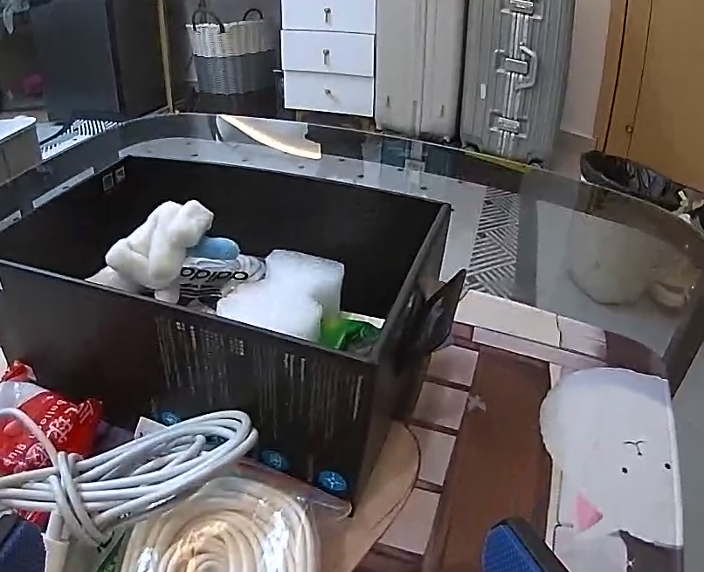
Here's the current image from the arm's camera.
- From where this photo was taken, how far away is the spot at pixel column 79, row 230? A rough figure will do.
- approx. 25 cm
- What is the distance between the camera and the spot at pixel column 242, row 226? A rough figure will do.
- approx. 27 cm
- Checking: how far is the spot at pixel column 20, row 187 from my camera right now? A rough figure will do.
- approx. 45 cm
- What's the range from the camera to the spot at pixel column 633, row 306? A rough figure will do.
- approx. 35 cm
- I want to know how far the spot at pixel column 431, row 155 is from the camera. A rough figure will do.
- approx. 55 cm
